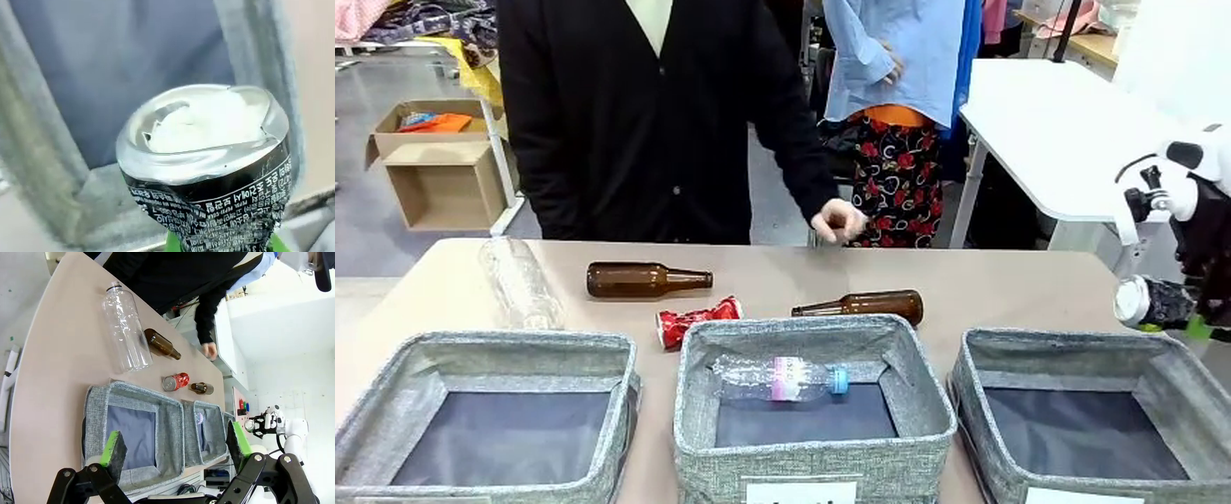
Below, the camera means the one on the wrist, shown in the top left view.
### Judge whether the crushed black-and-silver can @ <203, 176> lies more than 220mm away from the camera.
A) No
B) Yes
A

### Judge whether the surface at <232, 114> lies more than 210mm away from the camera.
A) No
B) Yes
A

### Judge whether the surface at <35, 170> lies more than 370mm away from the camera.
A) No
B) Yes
A

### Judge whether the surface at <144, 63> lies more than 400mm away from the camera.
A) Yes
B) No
B

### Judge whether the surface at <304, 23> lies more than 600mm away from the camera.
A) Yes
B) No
B

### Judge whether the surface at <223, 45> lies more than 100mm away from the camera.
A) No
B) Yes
B

